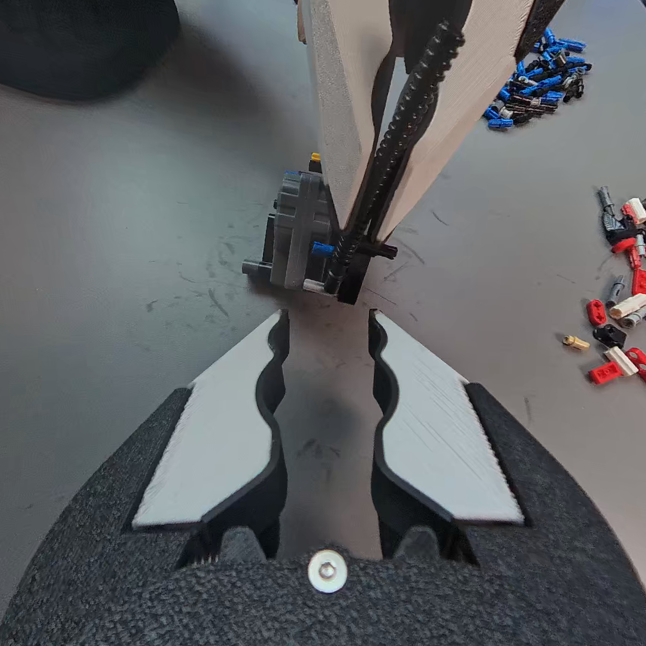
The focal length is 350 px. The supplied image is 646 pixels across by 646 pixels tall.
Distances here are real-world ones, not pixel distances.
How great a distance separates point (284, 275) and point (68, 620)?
130 millimetres

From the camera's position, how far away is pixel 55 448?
5.67 inches

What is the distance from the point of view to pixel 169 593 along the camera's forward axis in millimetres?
47

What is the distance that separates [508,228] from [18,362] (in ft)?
0.895

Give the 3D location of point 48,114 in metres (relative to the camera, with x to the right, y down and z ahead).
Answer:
(-0.159, -0.119, 0.216)

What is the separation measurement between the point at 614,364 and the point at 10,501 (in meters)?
0.291

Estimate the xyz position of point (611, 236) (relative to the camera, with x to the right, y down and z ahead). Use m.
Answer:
(0.188, -0.055, 0.225)

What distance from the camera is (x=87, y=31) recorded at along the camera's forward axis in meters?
0.220

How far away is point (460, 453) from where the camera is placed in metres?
0.072

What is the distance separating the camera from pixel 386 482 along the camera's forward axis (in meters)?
0.068

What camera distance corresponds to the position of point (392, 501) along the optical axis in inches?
2.73

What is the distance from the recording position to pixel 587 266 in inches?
8.51

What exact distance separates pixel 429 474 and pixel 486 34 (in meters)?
0.120

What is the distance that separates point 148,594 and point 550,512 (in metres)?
0.068

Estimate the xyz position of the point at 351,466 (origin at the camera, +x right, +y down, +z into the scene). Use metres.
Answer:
(0.013, 0.067, 0.153)

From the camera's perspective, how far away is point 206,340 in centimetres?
17.1

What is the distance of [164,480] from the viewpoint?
6.7 centimetres

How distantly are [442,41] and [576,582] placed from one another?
11.3 centimetres
